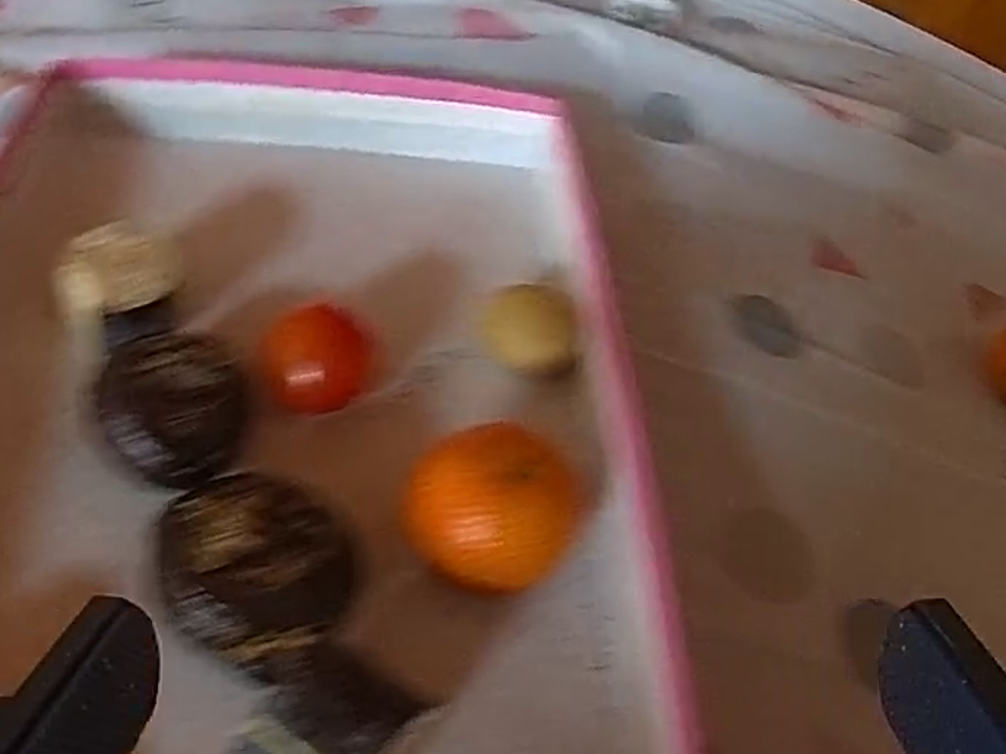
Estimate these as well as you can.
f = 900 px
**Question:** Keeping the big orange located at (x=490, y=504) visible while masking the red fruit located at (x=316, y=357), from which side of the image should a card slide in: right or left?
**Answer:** left

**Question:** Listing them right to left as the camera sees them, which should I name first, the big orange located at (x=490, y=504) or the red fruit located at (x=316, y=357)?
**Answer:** the big orange

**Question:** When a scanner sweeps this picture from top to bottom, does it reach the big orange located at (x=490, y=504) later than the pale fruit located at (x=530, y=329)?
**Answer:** yes

